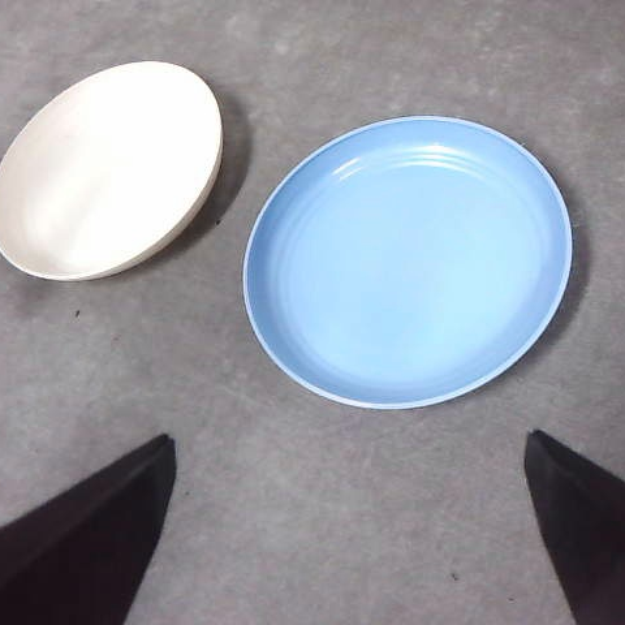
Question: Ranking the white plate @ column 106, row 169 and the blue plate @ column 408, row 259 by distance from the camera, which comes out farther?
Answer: The white plate.

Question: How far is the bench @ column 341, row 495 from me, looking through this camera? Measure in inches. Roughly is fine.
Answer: 13 in.

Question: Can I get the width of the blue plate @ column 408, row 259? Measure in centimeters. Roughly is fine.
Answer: 20 cm.

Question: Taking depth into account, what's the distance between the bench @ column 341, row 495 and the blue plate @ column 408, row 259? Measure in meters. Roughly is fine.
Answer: 0.15 m.

